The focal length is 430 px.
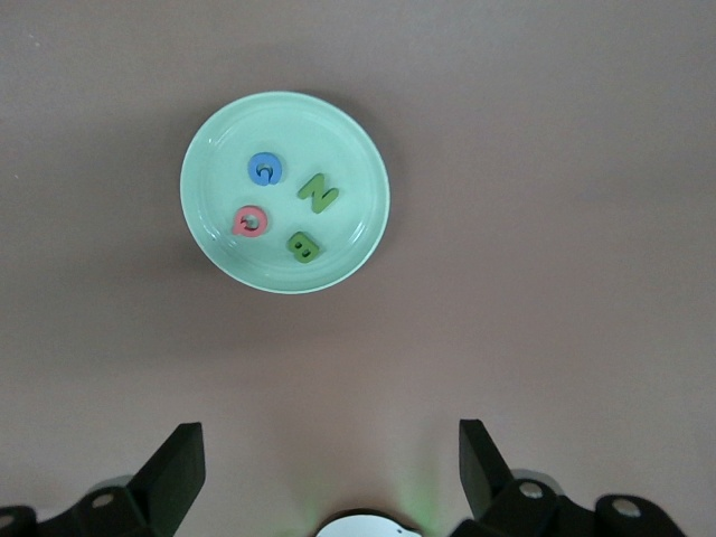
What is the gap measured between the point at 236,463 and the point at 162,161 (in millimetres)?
412

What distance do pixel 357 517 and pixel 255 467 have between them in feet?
0.564

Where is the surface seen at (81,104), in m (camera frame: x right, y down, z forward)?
(-0.255, -0.151, 0.391)

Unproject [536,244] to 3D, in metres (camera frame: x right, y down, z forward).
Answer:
(0.190, -0.028, 0.466)

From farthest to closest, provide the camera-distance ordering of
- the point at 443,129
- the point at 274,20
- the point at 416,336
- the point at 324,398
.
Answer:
the point at 324,398 → the point at 416,336 → the point at 443,129 → the point at 274,20

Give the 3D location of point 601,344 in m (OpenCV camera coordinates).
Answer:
(0.295, 0.090, 0.526)

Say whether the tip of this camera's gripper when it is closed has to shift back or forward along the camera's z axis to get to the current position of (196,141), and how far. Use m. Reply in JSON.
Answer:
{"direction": "forward", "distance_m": 0.222}

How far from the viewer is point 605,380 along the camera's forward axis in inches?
21.70

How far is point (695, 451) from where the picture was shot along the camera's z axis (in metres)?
0.613

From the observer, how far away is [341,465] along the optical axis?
1.975 feet

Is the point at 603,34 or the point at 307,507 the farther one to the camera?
the point at 307,507

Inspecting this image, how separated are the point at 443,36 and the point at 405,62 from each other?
0.127 feet

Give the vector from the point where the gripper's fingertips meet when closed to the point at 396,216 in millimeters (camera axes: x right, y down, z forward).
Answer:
(48, -115, 285)

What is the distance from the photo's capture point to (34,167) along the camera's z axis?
41.4 centimetres

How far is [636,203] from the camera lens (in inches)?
17.68

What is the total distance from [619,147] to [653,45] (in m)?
0.090

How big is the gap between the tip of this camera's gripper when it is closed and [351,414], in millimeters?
418

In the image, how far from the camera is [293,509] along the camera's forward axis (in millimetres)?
638

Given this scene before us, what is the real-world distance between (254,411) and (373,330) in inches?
7.57

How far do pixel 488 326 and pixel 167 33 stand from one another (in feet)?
1.442

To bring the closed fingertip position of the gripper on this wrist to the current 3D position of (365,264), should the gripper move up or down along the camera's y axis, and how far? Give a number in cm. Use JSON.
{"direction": "up", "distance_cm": 6.6}

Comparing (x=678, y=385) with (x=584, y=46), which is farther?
(x=678, y=385)

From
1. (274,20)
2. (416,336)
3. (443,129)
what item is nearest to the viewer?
(274,20)

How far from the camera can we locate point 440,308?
497 millimetres

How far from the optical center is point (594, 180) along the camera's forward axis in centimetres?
43.7

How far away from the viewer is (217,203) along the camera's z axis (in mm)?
429
